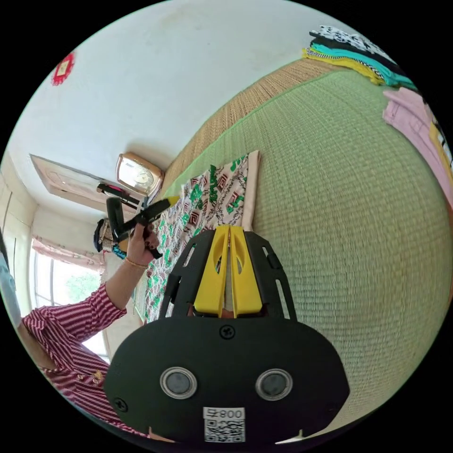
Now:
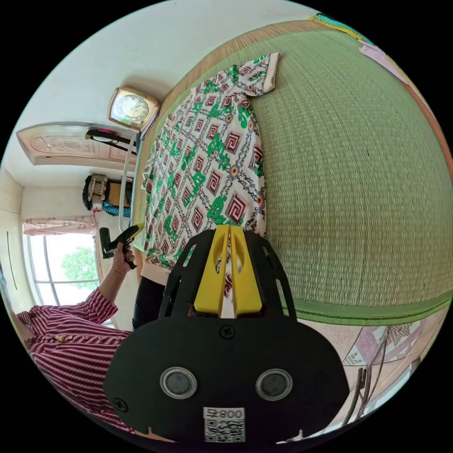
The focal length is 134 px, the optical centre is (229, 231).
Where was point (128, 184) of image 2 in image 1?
hidden
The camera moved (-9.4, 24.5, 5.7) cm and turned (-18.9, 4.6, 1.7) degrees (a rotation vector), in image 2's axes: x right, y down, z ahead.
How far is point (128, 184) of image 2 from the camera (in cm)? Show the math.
Match in image 1: hidden, so can't triangulate
Estimated depth ≈ 199.1 cm
